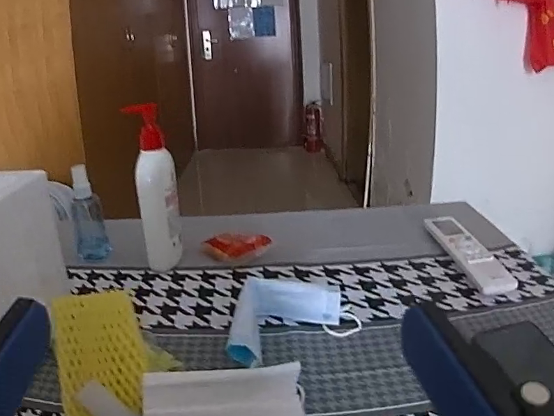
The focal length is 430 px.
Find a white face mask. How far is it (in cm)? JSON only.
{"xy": [225, 403], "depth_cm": 27.7}
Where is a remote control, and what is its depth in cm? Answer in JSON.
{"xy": [469, 253], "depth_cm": 44.3}
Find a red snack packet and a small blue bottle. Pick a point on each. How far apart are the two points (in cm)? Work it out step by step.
Red snack packet: pixel (235, 246), depth ≈ 51.7 cm
Small blue bottle: pixel (88, 222), depth ≈ 53.4 cm
Gap across the image ≈ 19.0 cm
Depth gap = 53.4 − 51.7 = 1.7 cm
Distance = √(gap across the image² + depth gap²) = √(19.0² + 1.7²) = 19.1 cm
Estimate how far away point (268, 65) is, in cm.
383.3
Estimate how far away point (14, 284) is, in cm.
32.4
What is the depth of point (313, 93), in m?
3.883
